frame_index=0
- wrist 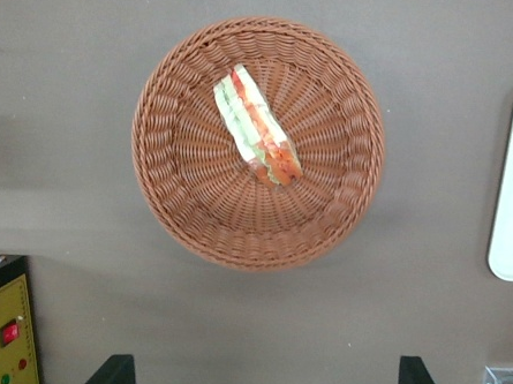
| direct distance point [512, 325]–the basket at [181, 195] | 49.1 cm |
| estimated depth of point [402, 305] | 59.7 cm |
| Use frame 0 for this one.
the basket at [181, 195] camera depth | 57.2 cm |
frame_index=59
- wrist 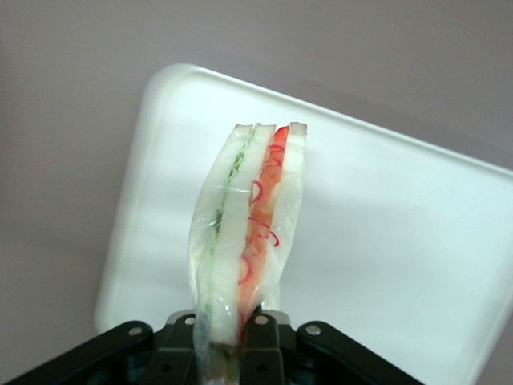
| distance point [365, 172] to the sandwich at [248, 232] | 18.5 cm |
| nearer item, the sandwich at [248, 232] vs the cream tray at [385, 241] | the sandwich |
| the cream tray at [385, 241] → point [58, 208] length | 29.9 cm |
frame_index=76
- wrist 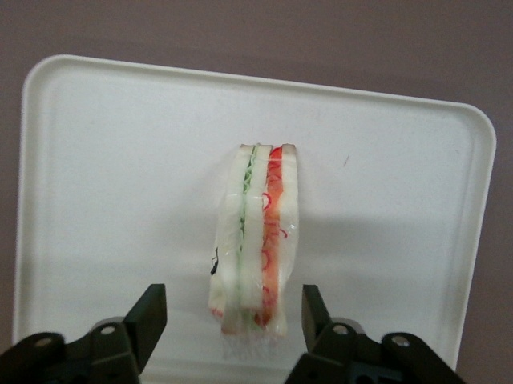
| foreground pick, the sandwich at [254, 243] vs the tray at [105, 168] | the sandwich |
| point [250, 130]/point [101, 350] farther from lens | point [250, 130] |
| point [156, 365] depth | 26.9 cm |
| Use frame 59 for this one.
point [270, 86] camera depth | 26.1 cm |
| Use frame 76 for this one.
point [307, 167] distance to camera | 25.9 cm |
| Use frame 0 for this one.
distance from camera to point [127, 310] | 63.3 cm |
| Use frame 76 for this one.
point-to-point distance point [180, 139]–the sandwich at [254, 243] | 12.1 cm |
